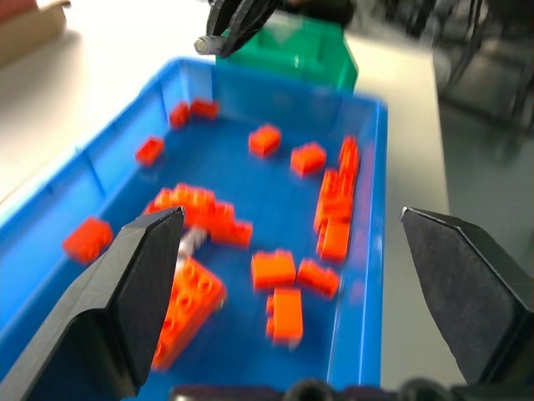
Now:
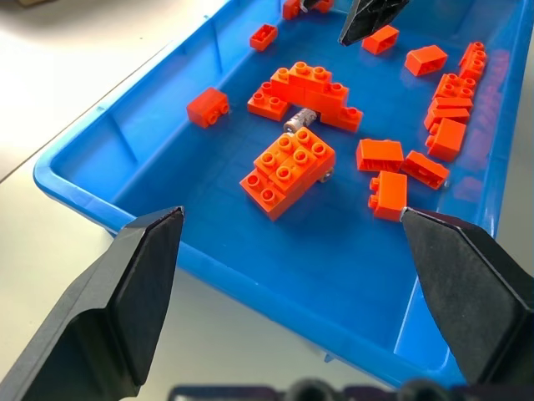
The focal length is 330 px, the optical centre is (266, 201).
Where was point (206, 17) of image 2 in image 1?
[76, 149]
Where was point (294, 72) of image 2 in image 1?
[176, 196]
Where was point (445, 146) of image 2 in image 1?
[333, 251]
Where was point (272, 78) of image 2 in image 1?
[156, 201]
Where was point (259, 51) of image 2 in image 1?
[146, 166]
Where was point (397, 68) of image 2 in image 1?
[284, 167]
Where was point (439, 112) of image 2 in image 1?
[325, 213]
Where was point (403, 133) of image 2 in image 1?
[294, 238]
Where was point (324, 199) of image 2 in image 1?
[220, 330]
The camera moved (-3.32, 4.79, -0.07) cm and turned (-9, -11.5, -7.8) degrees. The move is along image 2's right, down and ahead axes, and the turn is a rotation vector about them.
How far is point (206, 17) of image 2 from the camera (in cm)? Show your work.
Match in image 1: (76, 149)
Lens distortion: small
Without the rotation = (76, 149) rotated by (9, 11.5, 7.8) degrees = (162, 81)
Parallax in y = 81 − 17 = 64 px
Pixels from centre = 81 − 201 = -120 px
Depth = (focal length × move down − pixels from centre × move ahead) / parallax = (330 × 4.79 − (-120) × (-0.07)) / 64 = (1580.7 − 8.4) / 64 = 1572.3 / 64 = 24.6 cm
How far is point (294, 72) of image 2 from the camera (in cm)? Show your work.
Match in image 1: (176, 196)
Lens distortion: small
Without the rotation = (176, 196) rotated by (9, 11.5, 7.8) degrees = (248, 137)
Parallax in y = 137 − 72 = 65 px
Pixels from centre = 137 − 201 = -64 px
Depth = (focal length × move down − pixels from centre × move ahead) / parallax = (330 × 4.79 − (-64) × (-0.07)) / 65 = (1580.7 − 4.48) / 65 = 1576.22 / 65 = 24.2 cm
